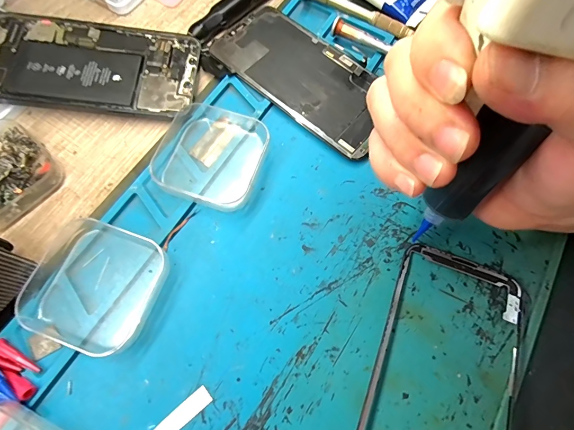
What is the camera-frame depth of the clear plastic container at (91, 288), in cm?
18.2
